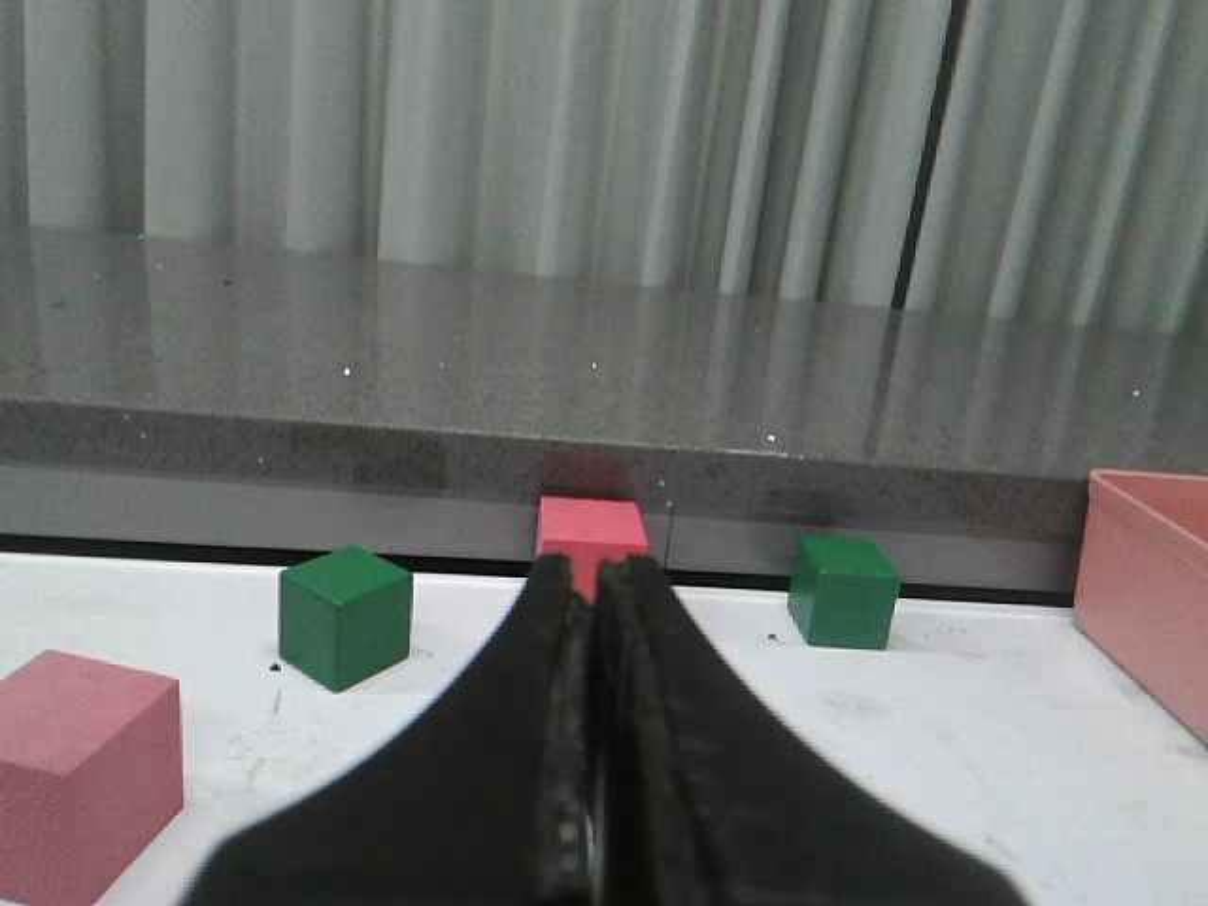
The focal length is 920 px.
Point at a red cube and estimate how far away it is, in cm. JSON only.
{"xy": [591, 525], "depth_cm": 53.1}
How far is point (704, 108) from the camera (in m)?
1.143
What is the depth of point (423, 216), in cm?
112.9
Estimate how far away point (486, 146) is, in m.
1.150
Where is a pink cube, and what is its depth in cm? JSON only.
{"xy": [76, 765], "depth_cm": 30.8}
